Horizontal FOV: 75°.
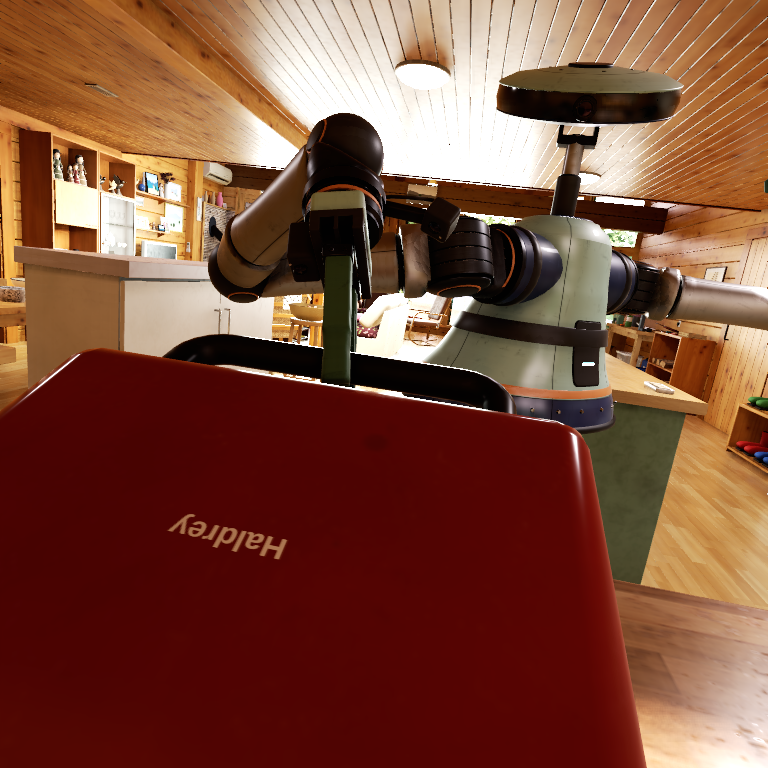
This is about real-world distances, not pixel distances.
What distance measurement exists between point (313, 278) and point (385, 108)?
367.6cm

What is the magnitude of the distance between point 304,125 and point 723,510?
14.041ft

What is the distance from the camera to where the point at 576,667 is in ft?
0.512

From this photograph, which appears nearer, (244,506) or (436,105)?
(244,506)

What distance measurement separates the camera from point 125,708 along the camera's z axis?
0.142 meters

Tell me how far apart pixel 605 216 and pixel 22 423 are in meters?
9.063

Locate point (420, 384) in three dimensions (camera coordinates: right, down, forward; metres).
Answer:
(0.024, 0.000, 0.324)

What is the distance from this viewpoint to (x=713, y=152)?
3602mm

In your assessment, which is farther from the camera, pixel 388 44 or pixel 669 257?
pixel 669 257

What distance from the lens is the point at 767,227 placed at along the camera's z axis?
5055 millimetres

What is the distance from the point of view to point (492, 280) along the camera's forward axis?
695 millimetres

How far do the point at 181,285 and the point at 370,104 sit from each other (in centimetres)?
225.9

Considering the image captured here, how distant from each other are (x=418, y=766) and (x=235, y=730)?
5.1cm

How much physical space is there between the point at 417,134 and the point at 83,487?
4434 mm

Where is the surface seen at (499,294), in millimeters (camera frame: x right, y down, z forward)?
(169, -131, 729)

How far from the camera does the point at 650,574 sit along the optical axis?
228.0 cm

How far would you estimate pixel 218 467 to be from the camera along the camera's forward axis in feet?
0.710

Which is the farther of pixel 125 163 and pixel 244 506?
pixel 125 163

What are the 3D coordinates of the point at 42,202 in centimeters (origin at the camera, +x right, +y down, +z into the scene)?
(-344.6, -183.2, 501.3)

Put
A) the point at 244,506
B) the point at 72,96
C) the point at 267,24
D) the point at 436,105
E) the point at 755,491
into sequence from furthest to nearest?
the point at 72,96 → the point at 755,491 → the point at 436,105 → the point at 267,24 → the point at 244,506

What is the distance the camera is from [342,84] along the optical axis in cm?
319.2

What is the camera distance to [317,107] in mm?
3735

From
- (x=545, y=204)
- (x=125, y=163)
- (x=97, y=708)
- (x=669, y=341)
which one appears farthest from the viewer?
(x=545, y=204)
